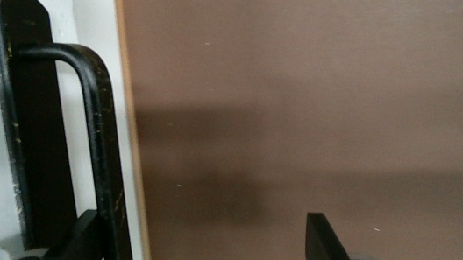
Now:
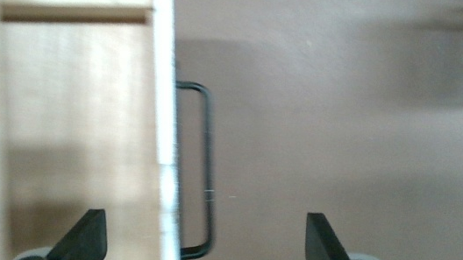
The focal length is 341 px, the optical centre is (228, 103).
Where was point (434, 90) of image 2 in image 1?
out of view
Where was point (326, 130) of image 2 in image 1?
out of view
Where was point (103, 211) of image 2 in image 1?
on the gripper
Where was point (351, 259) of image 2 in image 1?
on the gripper
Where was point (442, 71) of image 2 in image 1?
out of view
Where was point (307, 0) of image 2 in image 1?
out of view
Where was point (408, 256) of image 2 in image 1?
out of view
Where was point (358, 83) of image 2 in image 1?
out of view
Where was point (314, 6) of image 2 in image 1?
out of view
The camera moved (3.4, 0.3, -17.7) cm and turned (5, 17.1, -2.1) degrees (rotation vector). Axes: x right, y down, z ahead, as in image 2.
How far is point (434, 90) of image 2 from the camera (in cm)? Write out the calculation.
Match in image 1: out of view, so can't triangulate
Depth by eye: about 49.0 cm
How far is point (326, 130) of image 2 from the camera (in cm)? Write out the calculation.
Match in image 1: out of view, so can't triangulate
Depth by eye: about 47.5 cm
